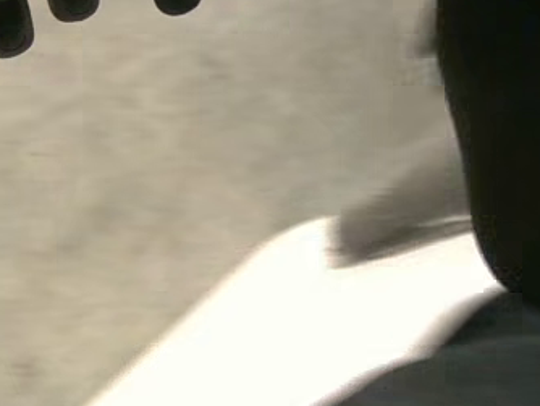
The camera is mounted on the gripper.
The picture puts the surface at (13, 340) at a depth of 62cm.
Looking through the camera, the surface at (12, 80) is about 70cm away.
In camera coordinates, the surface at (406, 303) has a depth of 50cm.
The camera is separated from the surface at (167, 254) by 80cm.
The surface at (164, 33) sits 90cm from the camera.
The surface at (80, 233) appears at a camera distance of 71cm.
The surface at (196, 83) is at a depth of 92cm.
